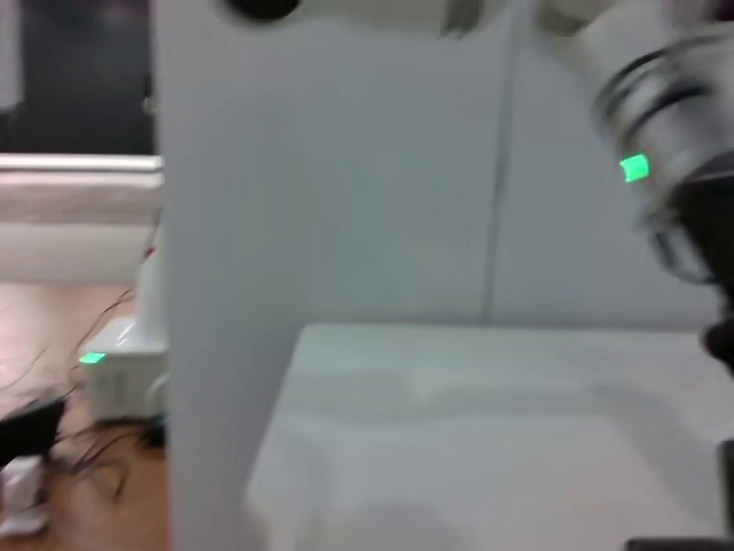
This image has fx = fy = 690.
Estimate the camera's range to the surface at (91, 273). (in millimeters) 4195mm
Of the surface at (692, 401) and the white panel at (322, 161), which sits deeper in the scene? the white panel at (322, 161)
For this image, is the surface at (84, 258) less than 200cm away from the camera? no
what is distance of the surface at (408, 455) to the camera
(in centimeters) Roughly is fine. 53cm
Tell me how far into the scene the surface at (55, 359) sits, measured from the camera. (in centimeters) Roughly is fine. 296cm
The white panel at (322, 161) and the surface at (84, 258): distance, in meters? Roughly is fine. 4.10m
